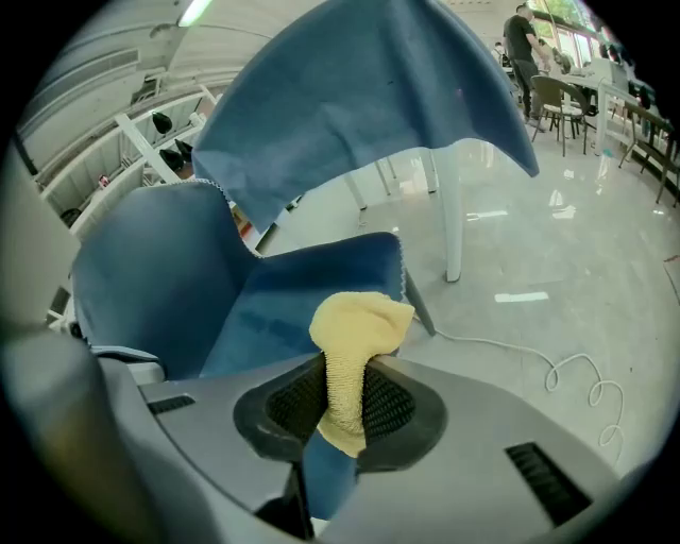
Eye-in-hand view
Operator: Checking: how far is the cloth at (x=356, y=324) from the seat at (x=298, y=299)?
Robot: 17.3 centimetres
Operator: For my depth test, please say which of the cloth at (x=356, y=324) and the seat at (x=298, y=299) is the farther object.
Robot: The seat
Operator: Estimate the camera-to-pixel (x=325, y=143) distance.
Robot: 27.6 centimetres
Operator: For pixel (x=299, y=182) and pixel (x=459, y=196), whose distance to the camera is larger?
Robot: Pixel (x=299, y=182)
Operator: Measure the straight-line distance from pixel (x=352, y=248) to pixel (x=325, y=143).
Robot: 23.1 centimetres
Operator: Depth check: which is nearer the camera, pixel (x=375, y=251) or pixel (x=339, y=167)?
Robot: Pixel (x=375, y=251)
